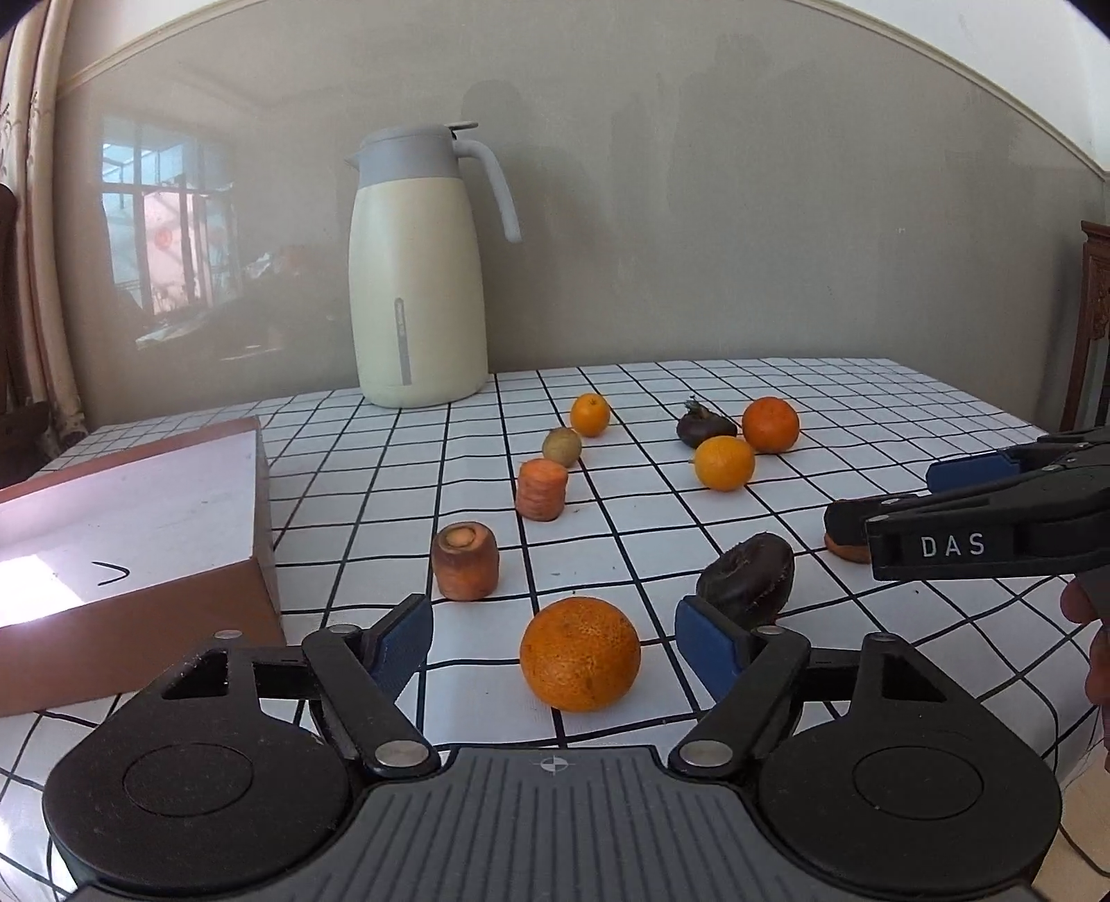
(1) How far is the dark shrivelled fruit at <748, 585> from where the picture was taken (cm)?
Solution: 17.7
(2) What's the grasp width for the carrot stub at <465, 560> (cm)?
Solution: 2.9
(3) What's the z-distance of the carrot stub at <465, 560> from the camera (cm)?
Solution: 21.3
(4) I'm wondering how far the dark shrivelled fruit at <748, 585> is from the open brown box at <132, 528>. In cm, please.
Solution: 37.4
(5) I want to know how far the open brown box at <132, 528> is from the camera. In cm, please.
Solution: 26.9
